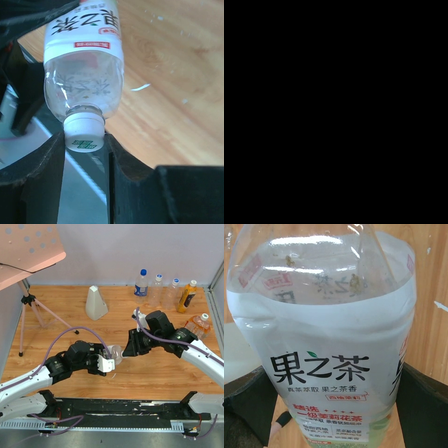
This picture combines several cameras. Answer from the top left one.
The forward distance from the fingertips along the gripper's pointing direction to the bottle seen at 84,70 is 4.2 cm.
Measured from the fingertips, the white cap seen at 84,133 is 0.9 cm away.
